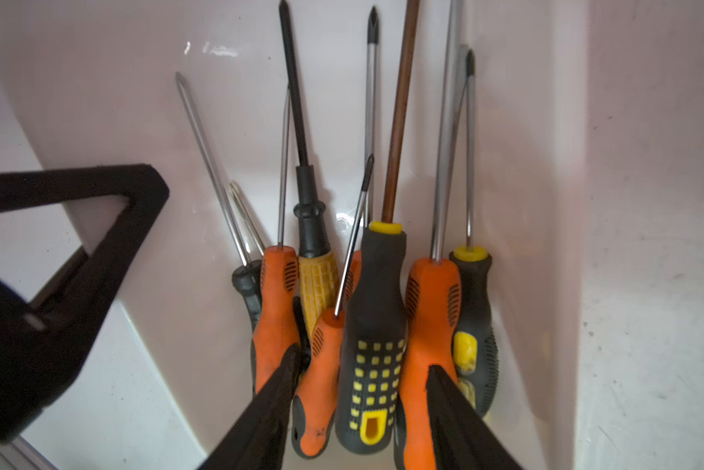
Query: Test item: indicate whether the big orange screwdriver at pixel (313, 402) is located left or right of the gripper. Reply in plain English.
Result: Left, I think.
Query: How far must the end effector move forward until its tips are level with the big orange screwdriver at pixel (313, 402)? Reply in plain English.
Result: 2.5 cm forward.
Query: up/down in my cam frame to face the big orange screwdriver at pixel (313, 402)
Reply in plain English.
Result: Shift down, then it points at the big orange screwdriver at pixel (313, 402).
